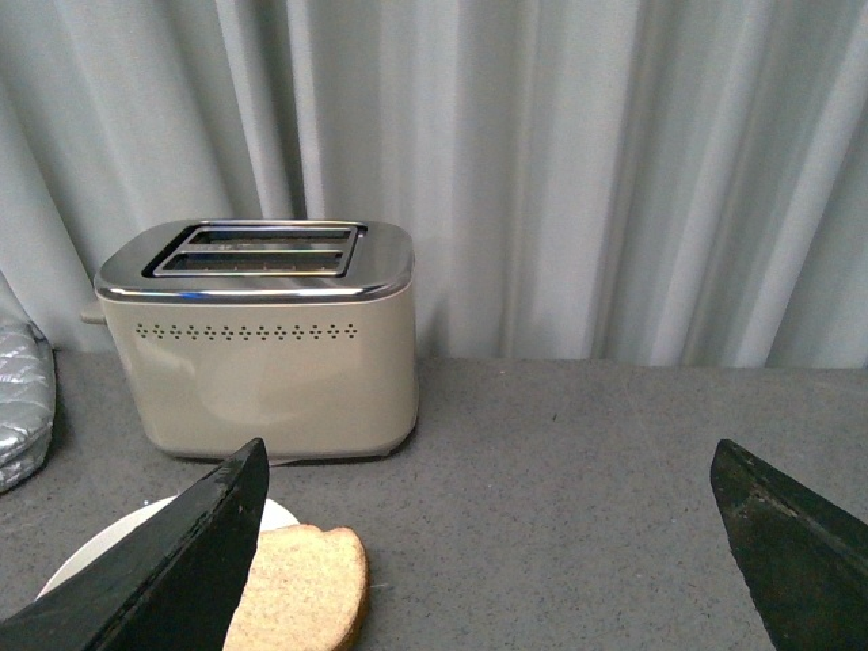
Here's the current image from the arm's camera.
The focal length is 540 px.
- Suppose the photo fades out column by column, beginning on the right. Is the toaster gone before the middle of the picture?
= no
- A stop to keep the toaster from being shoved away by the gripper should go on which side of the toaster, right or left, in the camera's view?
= left
